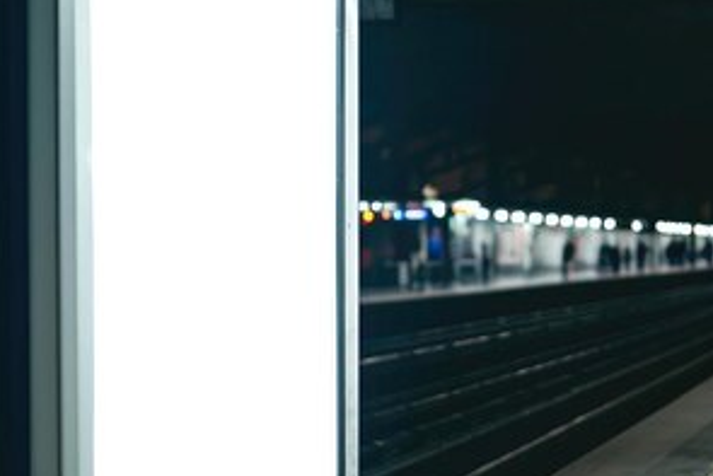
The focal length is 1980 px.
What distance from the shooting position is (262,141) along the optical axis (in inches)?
204

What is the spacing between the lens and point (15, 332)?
385cm

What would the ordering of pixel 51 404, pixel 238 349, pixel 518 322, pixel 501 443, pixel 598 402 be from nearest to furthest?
pixel 51 404 → pixel 238 349 → pixel 501 443 → pixel 598 402 → pixel 518 322

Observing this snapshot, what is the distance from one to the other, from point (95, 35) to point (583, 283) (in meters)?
63.2

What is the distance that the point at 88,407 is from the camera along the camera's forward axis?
3.93 metres

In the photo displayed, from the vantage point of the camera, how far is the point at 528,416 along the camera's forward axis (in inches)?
929

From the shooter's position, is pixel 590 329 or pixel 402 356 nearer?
pixel 402 356

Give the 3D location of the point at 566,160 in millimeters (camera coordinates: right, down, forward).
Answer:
(7291, -2688, 68553)

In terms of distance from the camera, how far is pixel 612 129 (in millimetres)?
50622

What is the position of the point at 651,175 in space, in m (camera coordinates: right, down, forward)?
(11.09, -2.37, 74.21)

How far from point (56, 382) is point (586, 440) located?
18125 millimetres

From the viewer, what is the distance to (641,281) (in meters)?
77.2

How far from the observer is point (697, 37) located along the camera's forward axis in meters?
30.8

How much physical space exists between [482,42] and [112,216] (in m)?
27.8

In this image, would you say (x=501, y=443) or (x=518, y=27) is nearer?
(x=501, y=443)

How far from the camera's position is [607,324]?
159 feet

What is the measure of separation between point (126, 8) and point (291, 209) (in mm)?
1336

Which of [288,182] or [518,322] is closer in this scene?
[288,182]

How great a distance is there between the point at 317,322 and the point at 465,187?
59.3 m

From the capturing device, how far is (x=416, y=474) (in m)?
18.6

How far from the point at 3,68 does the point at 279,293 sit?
1651 mm

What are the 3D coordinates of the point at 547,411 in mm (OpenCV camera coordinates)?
(2420, 2207, 25001)

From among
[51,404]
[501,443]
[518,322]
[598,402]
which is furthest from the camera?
[518,322]
